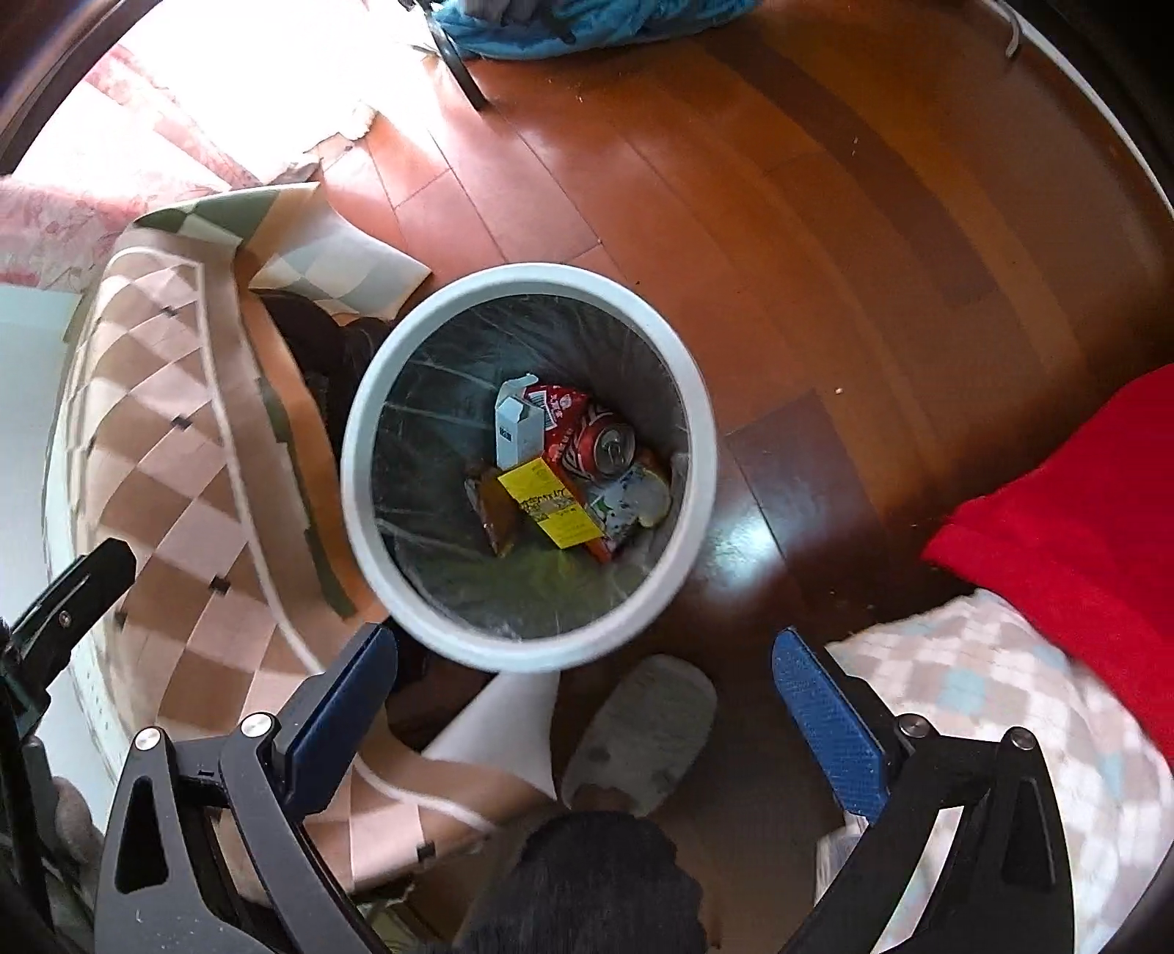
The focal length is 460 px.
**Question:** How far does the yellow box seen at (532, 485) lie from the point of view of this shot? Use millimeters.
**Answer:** about 414 mm

